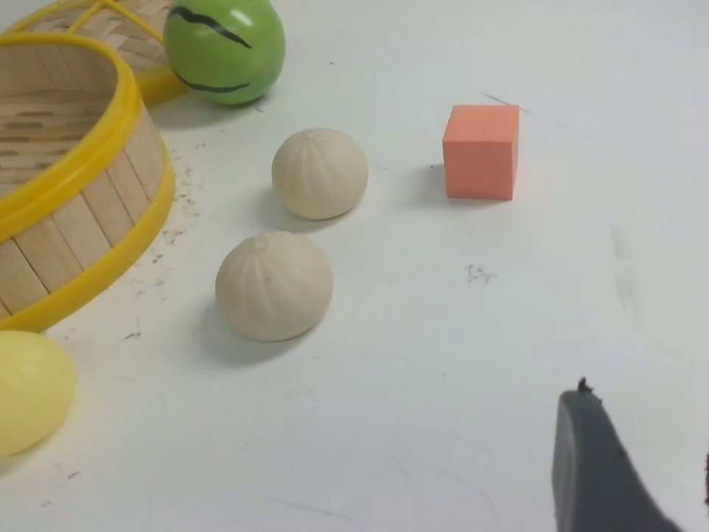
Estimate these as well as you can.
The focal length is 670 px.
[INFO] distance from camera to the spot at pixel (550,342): 27.1 centimeters.
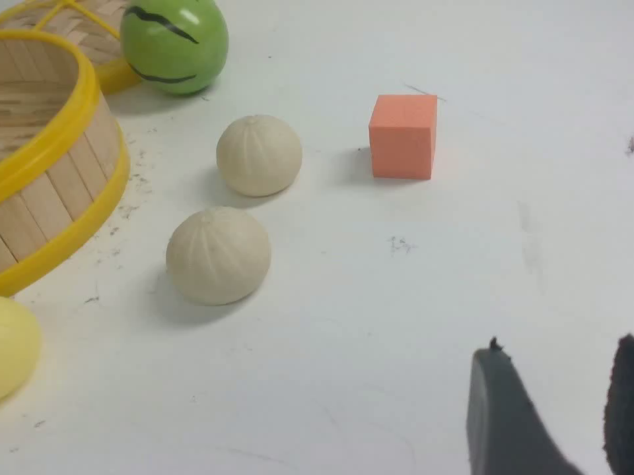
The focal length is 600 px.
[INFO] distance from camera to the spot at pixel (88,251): 34.0 centimeters.
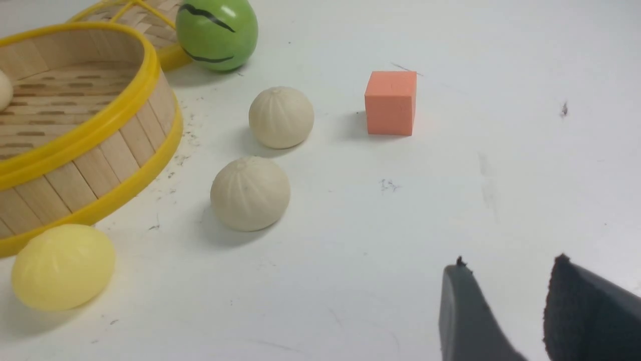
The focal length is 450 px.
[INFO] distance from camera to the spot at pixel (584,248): 25.4 centimeters.
